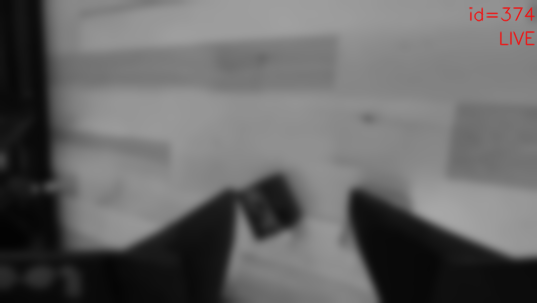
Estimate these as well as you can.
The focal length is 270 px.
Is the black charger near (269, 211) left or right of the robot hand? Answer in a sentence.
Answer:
Compared with the jaws, the black charger near (269, 211) is off to the left.
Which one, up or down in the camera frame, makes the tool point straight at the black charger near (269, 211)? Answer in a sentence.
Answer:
In the camera picture, the vertical way to aim at the black charger near (269, 211) is down.
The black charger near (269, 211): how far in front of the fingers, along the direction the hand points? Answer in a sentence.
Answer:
The axial distance from the jaws to the black charger near (269, 211) is 66 mm.
